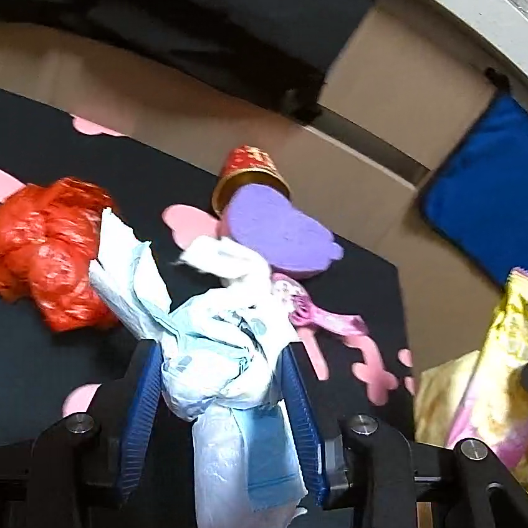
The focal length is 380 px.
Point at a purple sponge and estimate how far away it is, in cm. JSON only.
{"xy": [261, 218], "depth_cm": 33.0}
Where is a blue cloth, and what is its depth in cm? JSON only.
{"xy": [507, 198], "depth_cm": 36.8}
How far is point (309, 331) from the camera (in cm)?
31.7
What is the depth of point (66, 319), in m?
0.20
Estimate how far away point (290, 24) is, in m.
0.29
